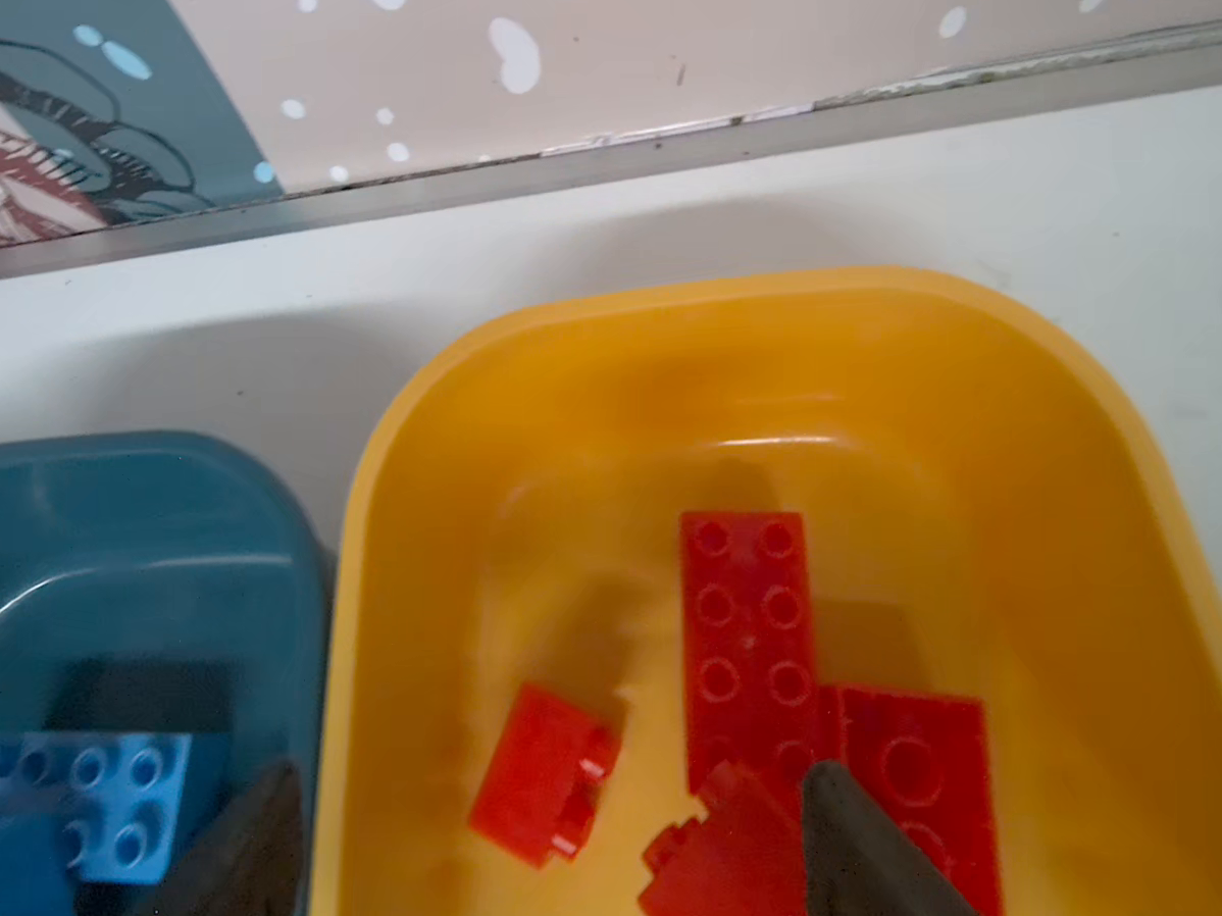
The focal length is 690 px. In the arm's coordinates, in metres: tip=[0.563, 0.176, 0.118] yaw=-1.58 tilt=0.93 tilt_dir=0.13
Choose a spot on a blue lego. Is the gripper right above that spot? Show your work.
Blue lego: at (130, 789)
Where the gripper would land: (604, 779)
Error right in the image ≈ -0.123 m
Error up in the image ≈ -0.001 m
Image right, in the arm's axes = (cos(yaw), sin(yaw)) = (cos(-1.58), sin(-1.58)) = (-0.009, -1.000)
Image up, in the arm's axes = (-sin(yaw), cos(yaw)) = (1.000, -0.009)
Move = error right × image right + error up × image up = -0.123 × (-0.009, -1.000) + (-0.001) × (1.000, -0.009) = (0.000, 0.123) m
Goal = tip + move = (0.563, 0.176) + (0.000, 0.123) = (0.563, 0.299) m
Distance to move = √(0.000² + 0.123²) = 0.123 m
Lined up (within 0.02 m)? 0.123 ≥ 0.02, so no
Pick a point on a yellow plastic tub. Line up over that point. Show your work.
Yellow plastic tub: at (884, 402)
Where the gripper would land: (604, 779)
Error right in the image ≈ 0.079 m
Error up in the image ≈ 0.084 m
Image right, in the arm's axes = (cos(yaw), sin(yaw)) = (cos(-1.58), sin(-1.58)) = (-0.009, -1.000)
Image up, in the arm's axes = (-sin(yaw), cos(yaw)) = (1.000, -0.009)
Move = error right × image right + error up × image up = 0.079 × (-0.009, -1.000) + 0.084 × (1.000, -0.009) = (0.083, -0.080) m
Goal = tip + move = (0.563, 0.176) + (0.083, -0.080) = (0.646, 0.096) m
Distance to move = √(0.083² + (-0.080)²) = 0.115 m
Lined up to begin with (within 0.02 m)? 0.115 ≥ 0.02, so no
